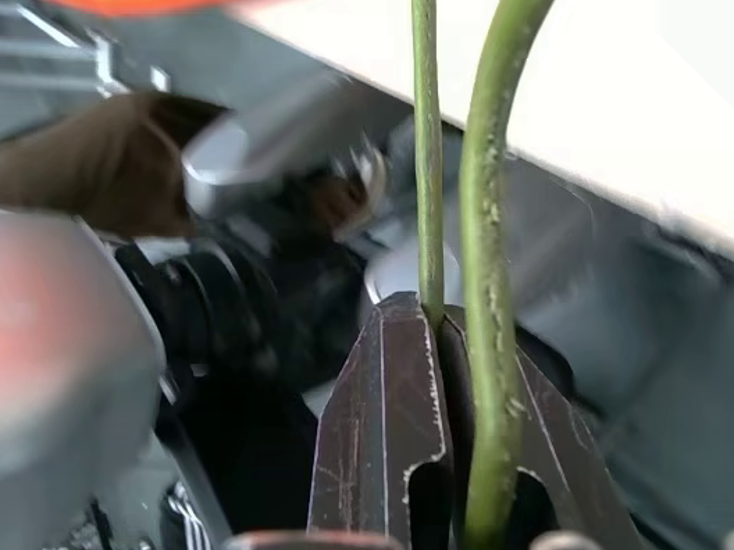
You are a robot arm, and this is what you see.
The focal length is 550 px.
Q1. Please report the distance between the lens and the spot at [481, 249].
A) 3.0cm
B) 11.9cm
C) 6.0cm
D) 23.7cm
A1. C

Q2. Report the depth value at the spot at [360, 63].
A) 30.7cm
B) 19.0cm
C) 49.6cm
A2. B

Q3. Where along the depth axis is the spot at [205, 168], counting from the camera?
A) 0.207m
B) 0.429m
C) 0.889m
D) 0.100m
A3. B

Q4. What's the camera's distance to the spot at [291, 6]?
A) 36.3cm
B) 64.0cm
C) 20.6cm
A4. C

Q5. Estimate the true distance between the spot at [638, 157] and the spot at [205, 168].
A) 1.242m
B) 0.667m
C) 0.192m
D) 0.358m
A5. D

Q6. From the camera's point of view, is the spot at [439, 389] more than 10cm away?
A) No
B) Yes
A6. A

